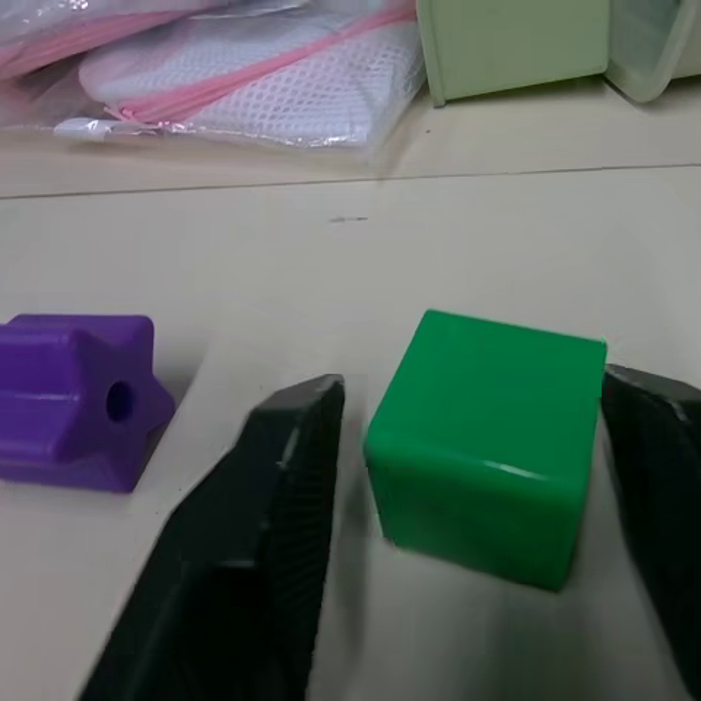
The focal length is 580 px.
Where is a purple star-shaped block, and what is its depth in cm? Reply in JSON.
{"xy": [57, 395], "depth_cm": 9.3}
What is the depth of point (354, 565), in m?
0.089
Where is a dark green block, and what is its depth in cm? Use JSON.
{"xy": [488, 438], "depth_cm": 7.3}
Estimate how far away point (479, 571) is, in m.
0.086
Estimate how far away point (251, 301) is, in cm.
13.8
